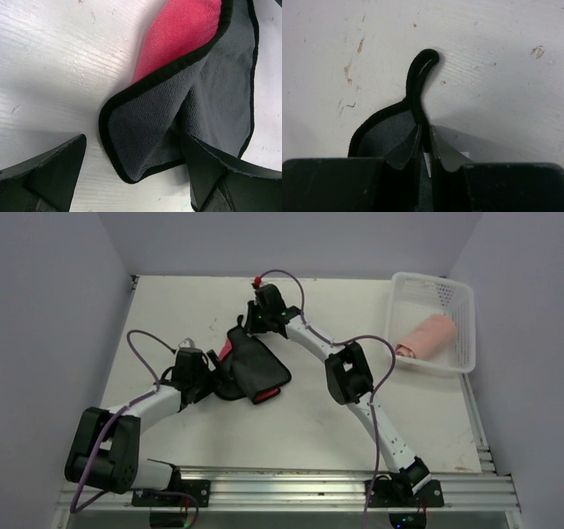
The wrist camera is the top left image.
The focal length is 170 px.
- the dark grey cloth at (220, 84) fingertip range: 13.4 cm.
